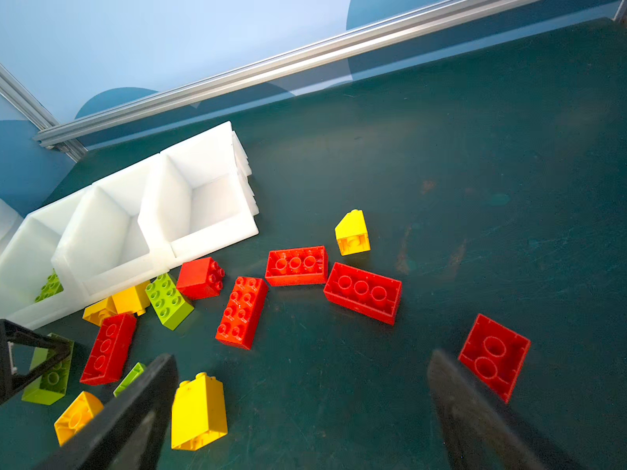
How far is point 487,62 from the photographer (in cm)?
43.6

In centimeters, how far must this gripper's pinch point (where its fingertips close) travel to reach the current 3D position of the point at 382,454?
15.6

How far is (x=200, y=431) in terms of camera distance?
0.207 metres

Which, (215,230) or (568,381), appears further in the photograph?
(215,230)

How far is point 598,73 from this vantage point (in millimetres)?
359

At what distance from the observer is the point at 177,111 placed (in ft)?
1.925

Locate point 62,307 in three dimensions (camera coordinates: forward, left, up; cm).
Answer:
(31.6, 32.1, -8.6)

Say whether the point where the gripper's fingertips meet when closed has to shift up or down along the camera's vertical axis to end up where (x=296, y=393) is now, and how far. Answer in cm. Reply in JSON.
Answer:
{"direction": "down", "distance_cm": 8.3}

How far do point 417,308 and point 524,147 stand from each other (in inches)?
9.08

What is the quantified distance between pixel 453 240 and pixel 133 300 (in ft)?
1.211

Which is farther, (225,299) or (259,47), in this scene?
(259,47)

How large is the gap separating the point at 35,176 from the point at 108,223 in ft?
1.357

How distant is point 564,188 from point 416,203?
0.135 m

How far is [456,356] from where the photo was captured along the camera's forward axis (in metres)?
0.225

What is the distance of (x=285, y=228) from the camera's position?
345mm

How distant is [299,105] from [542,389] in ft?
1.660

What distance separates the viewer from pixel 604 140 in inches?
11.91

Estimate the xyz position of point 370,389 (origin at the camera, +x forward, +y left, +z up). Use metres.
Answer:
(0.225, -0.044, -0.116)

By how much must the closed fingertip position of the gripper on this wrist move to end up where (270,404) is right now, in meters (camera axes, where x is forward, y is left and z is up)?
(0.138, 0.029, -0.092)

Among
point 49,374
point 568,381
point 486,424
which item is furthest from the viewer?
point 49,374

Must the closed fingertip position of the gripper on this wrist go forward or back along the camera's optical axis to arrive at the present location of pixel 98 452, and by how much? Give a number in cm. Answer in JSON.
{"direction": "back", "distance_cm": 3.7}

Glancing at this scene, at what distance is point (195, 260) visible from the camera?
33.0cm

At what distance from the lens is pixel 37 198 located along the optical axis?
57.4cm

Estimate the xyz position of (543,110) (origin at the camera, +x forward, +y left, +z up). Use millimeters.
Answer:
(349, -288, 148)

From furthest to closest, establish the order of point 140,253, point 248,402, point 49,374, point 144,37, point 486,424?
point 144,37, point 140,253, point 49,374, point 248,402, point 486,424

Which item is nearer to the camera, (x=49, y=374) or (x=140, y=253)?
(x=49, y=374)

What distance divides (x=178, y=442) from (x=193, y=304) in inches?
5.33
